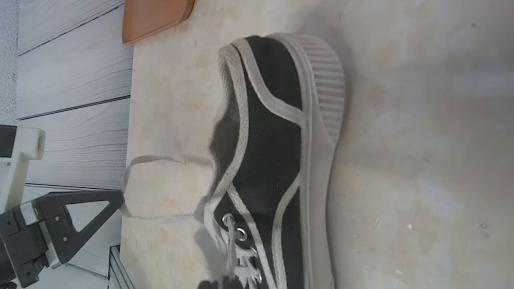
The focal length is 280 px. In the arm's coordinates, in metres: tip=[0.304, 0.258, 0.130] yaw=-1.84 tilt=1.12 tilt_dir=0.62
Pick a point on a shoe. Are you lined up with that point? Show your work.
Shoe: pixel (280, 113)
Going straight down, the gripper lands at: (400, 239)
Error right in the image ≈ -0.031 m
Error up in the image ≈ 0.065 m
Image right, in the arm's axes = (cos(yaw), sin(yaw)) = (cos(-1.84), sin(-1.84)) = (-0.266, -0.964)
Image up, in the arm's axes = (-sin(yaw), cos(yaw)) = (0.964, -0.266)
Move = error right * image right + error up * image up = -0.031 * (-0.266, -0.964) + 0.065 * (0.964, -0.266) = (0.071, 0.013) m
Target = tip + move = (0.304, 0.258) + (0.071, 0.013) = (0.375, 0.271) m
Length of the move = sqrt(0.071^2 + 0.013^2) = 0.072 m
Lined up (within 0.02 m)? 0.072 >= 0.02, so no
